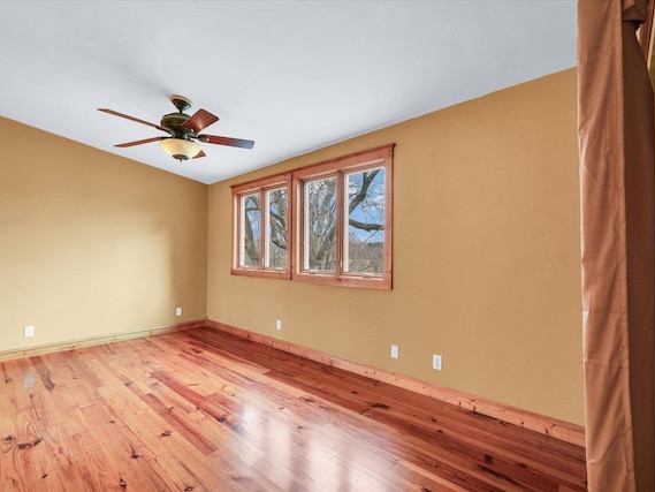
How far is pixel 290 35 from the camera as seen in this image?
2.03 metres

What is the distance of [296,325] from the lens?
4029 mm

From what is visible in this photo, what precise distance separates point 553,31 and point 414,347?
2392mm

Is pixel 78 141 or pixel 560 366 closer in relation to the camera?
pixel 560 366

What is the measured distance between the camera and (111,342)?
14.4ft

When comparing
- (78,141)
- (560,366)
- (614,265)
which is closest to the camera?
(614,265)

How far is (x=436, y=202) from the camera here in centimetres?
289

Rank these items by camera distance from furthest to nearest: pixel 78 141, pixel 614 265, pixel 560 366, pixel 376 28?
pixel 78 141 > pixel 560 366 > pixel 376 28 > pixel 614 265

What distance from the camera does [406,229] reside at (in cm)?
307

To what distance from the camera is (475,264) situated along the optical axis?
2.67 meters

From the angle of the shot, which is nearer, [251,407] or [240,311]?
[251,407]

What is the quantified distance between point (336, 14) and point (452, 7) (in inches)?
23.8

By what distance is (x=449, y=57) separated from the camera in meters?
2.16

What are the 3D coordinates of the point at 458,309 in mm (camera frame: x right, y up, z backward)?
(1051, -511, -2750)

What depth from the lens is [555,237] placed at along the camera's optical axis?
2337 millimetres

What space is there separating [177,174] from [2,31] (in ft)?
9.52

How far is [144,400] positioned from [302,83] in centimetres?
288

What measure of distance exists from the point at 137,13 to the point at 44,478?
272cm

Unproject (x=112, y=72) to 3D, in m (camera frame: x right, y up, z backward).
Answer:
(-1.71, 1.38, -2.58)

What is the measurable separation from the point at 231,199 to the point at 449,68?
364cm

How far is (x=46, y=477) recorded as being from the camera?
1782 millimetres

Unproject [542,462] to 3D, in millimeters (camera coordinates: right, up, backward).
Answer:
(1276, -1289, -2055)

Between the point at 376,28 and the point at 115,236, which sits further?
the point at 115,236
